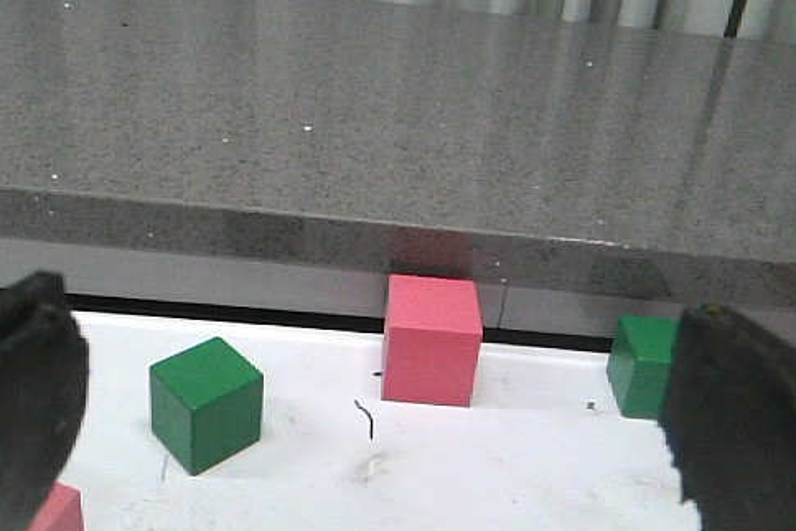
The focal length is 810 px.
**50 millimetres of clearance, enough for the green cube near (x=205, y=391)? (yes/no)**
No

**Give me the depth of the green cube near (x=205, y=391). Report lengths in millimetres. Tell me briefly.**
456 millimetres or so.

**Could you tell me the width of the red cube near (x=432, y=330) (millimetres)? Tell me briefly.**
That'd be about 61 millimetres.

